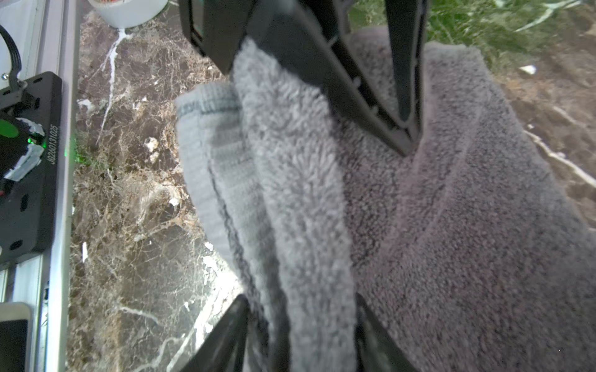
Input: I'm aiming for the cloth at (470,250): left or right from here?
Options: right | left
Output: right
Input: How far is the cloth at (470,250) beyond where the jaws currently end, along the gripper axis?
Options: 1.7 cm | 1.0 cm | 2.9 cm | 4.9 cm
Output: 2.9 cm
